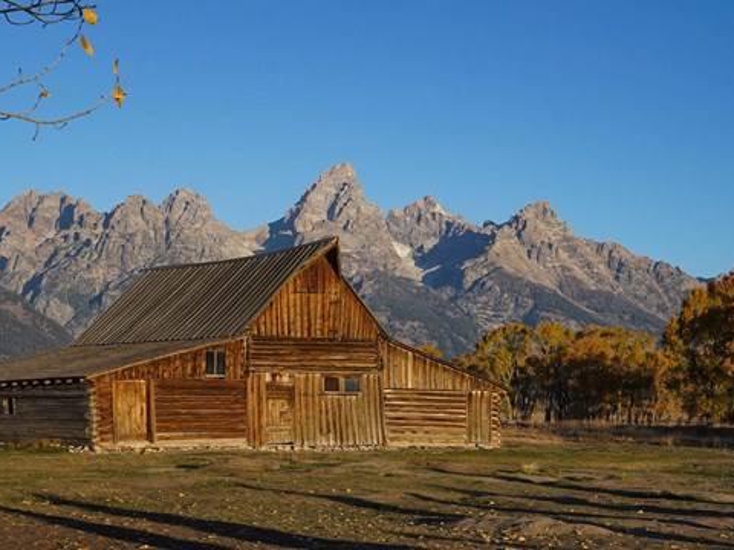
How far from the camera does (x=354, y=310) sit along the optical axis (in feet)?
164

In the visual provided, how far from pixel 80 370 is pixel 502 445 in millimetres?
18974

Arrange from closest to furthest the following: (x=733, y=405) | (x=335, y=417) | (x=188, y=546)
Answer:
(x=188, y=546) → (x=335, y=417) → (x=733, y=405)

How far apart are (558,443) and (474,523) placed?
1301 inches

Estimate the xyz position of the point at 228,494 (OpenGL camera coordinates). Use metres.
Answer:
(-3.07, -4.86, -26.26)

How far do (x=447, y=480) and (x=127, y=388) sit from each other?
15468 millimetres

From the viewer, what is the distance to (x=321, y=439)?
4775 centimetres

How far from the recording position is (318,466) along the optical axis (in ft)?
119

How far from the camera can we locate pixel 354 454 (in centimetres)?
4426

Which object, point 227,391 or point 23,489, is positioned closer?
point 23,489

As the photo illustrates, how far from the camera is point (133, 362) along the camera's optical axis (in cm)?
4266

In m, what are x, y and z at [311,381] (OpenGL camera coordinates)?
(-2.26, -4.30, -48.11)

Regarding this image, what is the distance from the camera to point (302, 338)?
48440 mm

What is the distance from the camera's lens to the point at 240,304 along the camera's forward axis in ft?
161

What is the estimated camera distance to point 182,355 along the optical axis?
44301mm

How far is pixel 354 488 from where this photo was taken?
28.5 m

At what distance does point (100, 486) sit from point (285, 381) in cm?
2022

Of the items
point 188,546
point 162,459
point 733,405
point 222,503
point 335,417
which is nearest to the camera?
point 188,546

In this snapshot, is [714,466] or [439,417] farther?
[439,417]

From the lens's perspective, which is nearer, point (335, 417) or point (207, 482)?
point (207, 482)

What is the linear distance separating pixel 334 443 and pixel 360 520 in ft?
86.3

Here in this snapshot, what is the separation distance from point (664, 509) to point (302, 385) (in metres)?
24.9

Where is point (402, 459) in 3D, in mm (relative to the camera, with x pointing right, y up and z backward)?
(1234, -6344, -40998)
